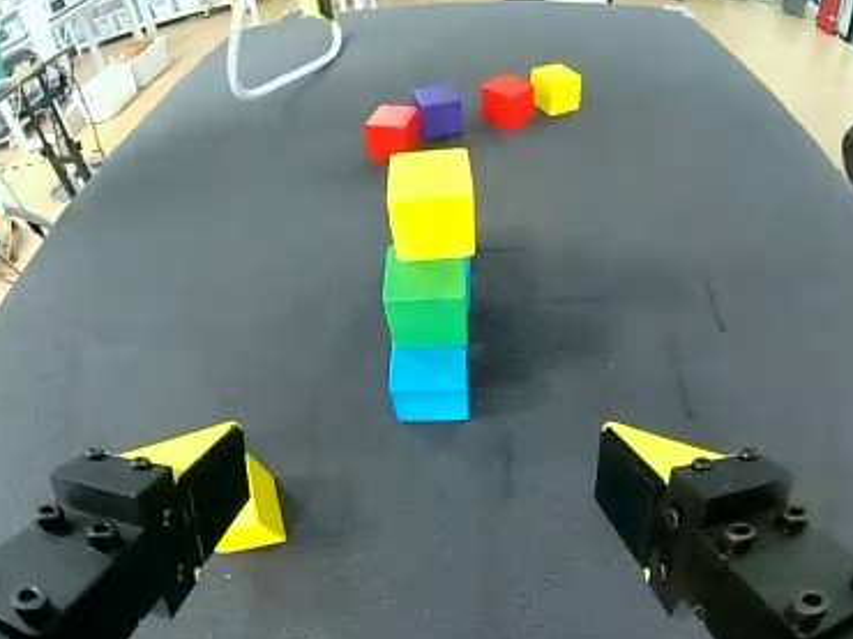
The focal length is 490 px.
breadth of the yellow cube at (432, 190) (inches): 1
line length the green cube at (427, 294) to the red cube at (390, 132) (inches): 7
